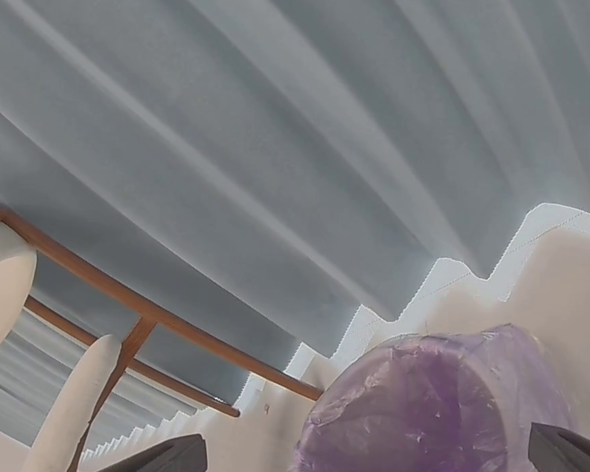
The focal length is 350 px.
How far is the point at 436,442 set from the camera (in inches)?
12.17

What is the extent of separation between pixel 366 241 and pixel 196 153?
30.6 centimetres

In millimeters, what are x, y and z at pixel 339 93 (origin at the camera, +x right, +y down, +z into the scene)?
(50, -174, 413)

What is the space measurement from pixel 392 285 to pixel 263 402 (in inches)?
18.46

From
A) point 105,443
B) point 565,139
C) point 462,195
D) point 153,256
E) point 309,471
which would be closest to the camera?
point 309,471

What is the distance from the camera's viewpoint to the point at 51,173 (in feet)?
2.045

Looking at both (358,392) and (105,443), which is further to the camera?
(105,443)

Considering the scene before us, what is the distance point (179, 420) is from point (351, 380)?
3.467 ft

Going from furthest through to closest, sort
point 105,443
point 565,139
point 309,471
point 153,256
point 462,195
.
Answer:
point 105,443
point 153,256
point 462,195
point 565,139
point 309,471

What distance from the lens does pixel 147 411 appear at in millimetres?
1148

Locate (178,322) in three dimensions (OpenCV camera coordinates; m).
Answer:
(-0.198, 0.141, 0.582)

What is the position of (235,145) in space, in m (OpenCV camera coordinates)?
(-0.086, -0.128, 0.503)

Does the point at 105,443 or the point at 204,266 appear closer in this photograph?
the point at 204,266

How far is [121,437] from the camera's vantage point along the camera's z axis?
1.450m

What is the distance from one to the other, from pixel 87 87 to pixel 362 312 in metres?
0.649

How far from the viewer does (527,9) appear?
329mm

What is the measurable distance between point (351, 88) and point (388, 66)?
70mm

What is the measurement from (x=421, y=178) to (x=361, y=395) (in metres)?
0.295

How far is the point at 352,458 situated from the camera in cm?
29.9

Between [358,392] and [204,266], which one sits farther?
[204,266]

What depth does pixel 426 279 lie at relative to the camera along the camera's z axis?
653mm

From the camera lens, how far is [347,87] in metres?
0.408

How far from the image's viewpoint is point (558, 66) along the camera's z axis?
14.04 inches
